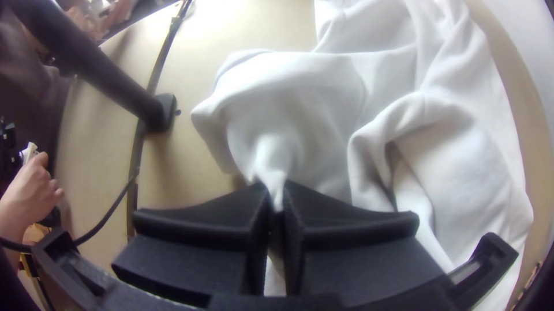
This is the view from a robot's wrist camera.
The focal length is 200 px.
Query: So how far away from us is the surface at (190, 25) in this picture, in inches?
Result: 9.6 in.
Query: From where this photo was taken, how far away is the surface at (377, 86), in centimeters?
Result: Around 13.4 cm.
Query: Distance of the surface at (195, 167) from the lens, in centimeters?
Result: That's 16.2 cm.
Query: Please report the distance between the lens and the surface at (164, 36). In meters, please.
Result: It's about 0.247 m away.
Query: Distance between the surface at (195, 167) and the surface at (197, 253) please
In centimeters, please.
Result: The distance is about 13.7 cm.
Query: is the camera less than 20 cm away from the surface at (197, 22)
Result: no
